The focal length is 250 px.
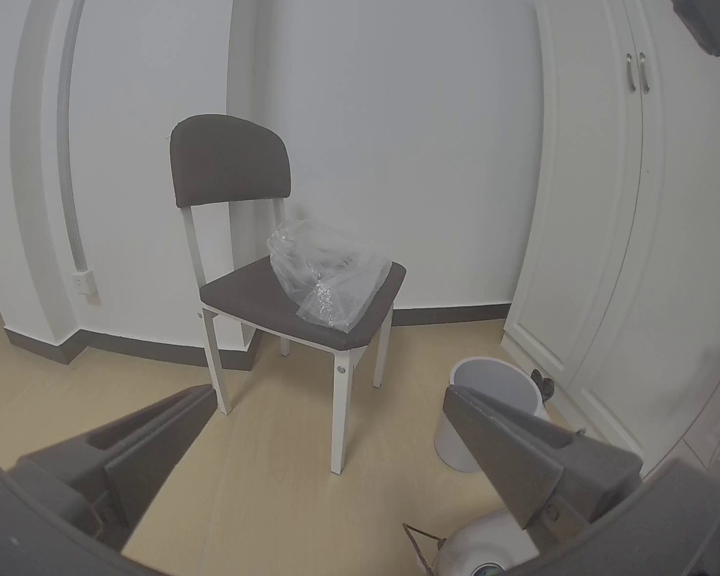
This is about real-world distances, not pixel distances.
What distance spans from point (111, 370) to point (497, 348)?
1.607 metres

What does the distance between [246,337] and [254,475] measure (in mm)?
453

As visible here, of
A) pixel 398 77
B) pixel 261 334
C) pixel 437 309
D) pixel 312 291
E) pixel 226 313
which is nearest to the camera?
pixel 312 291

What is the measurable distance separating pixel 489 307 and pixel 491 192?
1.878 feet

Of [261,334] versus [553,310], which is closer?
[553,310]

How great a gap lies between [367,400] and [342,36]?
1278 mm

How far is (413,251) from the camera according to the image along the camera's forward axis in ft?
3.441

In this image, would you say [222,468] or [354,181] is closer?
[222,468]

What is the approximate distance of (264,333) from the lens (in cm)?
105.2

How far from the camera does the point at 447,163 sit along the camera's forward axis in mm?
910

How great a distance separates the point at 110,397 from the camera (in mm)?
565

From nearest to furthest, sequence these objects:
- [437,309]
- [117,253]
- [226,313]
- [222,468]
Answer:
1. [226,313]
2. [222,468]
3. [117,253]
4. [437,309]

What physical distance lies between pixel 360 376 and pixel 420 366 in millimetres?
238

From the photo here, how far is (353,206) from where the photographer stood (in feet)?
3.051

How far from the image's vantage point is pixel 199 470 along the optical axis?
47.8cm

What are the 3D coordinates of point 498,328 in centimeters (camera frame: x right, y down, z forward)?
(71.1, 21.1, 121.3)

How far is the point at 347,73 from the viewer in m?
0.711

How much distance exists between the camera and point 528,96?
32.07 inches

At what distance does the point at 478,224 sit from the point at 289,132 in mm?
864

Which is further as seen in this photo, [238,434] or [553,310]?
[553,310]

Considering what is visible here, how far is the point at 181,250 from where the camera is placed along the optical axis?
621 mm

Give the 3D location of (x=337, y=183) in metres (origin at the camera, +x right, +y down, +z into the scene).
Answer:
(-0.077, -0.390, 0.883)

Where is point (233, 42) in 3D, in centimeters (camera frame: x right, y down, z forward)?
(-32.4, -66.7, 43.4)
